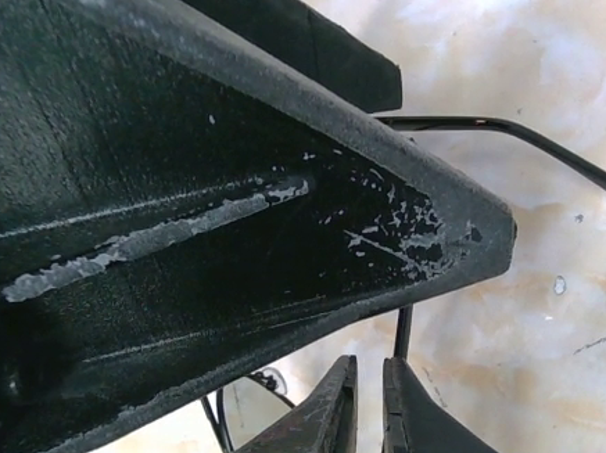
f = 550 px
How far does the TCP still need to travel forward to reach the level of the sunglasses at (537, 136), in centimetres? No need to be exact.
8 centimetres

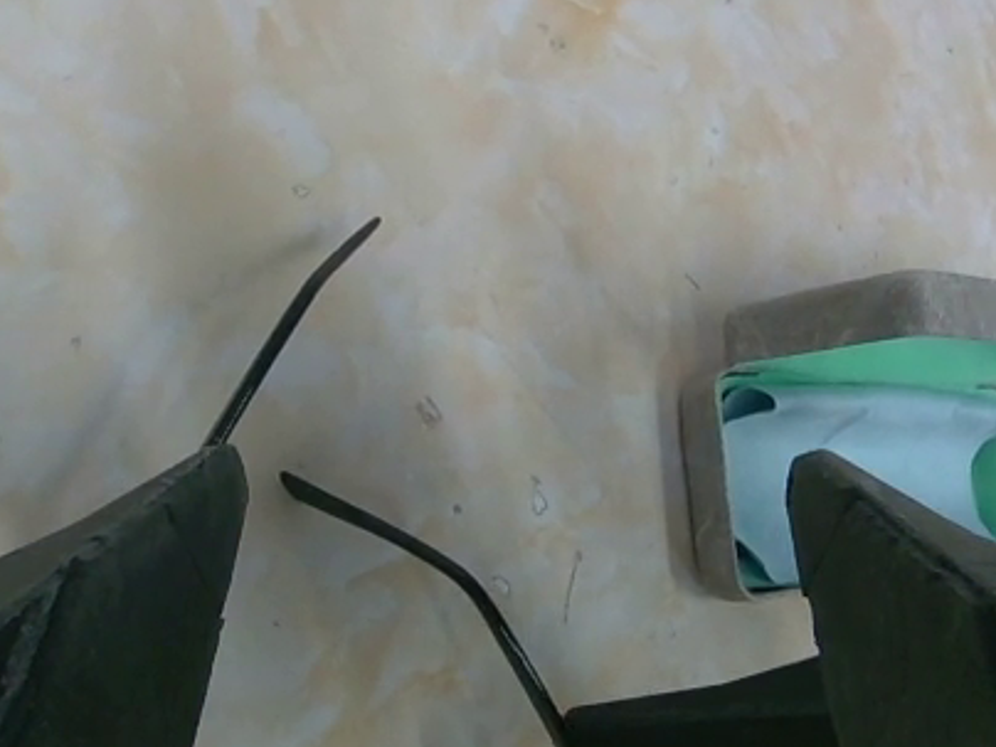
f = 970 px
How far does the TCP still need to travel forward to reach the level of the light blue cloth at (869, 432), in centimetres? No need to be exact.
10 centimetres

